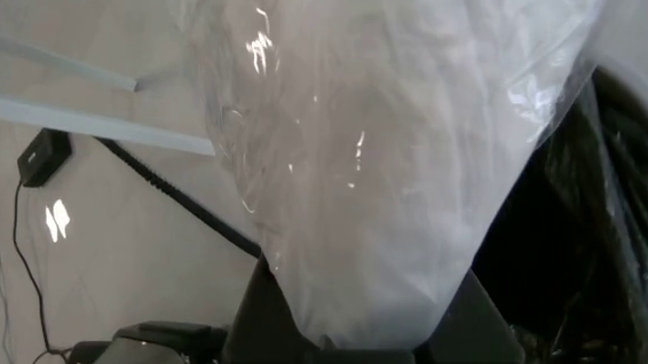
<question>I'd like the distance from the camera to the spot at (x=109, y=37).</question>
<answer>Roughly 959 millimetres.</answer>
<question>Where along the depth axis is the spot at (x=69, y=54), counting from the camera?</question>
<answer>Roughly 1065 millimetres.</answer>
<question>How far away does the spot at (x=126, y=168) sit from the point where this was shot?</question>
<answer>Roughly 899 millimetres.</answer>
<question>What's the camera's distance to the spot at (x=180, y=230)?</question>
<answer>Roughly 785 millimetres.</answer>
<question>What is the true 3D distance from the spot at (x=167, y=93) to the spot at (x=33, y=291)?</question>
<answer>Roughly 780 millimetres.</answer>
